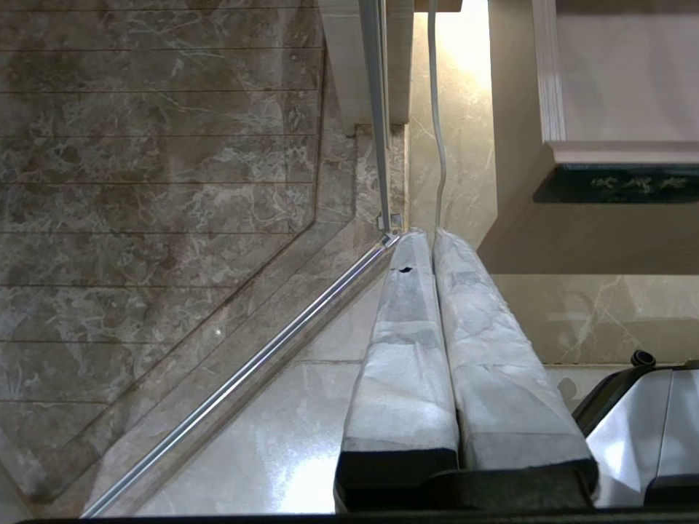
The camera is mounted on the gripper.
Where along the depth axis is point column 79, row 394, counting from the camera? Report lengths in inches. 24.9 inches.
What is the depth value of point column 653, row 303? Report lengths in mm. 620 millimetres.
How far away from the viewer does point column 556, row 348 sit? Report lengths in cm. 61.7 centimetres.
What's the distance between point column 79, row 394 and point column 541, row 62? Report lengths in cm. 65.1 centimetres.
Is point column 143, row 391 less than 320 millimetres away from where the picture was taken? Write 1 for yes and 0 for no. 0
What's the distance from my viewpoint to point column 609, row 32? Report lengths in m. 0.454 metres.
